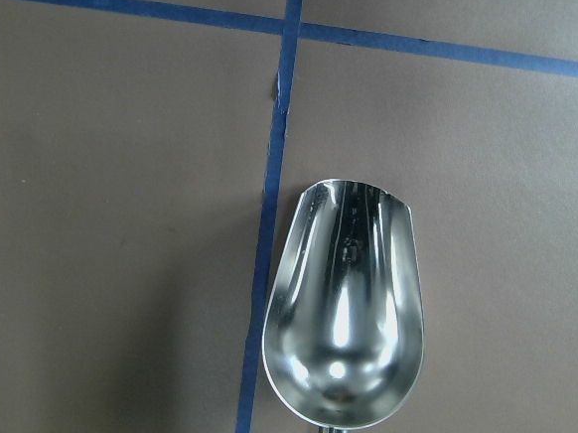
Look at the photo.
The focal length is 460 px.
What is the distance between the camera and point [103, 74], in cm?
28.5cm
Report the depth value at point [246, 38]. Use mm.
290mm
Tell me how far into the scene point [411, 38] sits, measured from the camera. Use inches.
11.7in
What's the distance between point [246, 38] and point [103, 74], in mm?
93mm
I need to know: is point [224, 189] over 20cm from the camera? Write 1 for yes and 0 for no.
1
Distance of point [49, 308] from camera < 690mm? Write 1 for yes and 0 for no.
1
